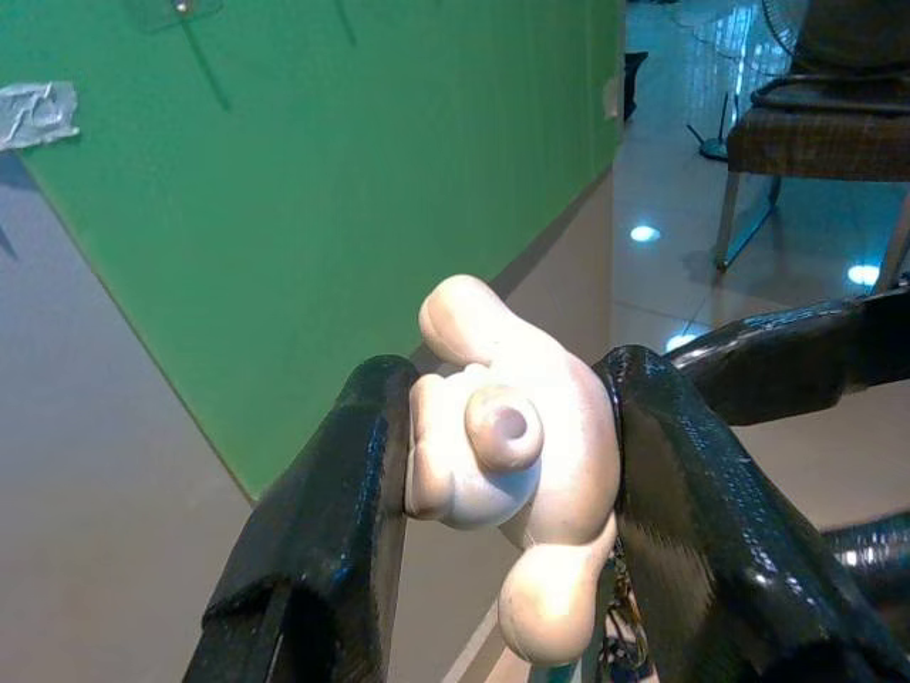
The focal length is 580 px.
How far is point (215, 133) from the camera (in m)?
0.302
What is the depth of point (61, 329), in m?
0.277
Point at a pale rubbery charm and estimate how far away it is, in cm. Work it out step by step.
Position in the image: (514, 434)
Opposite edges: (408, 464), (617, 476)
Apparent size = √((617 − 408)² + (476 − 464)²) = 209 px
Actual size ≈ 3.0 cm
Distance from the camera = focal length × actual size ÷ apparent size = 580 × 3.0 ÷ 209 = 8.3 cm
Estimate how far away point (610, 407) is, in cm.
8.9
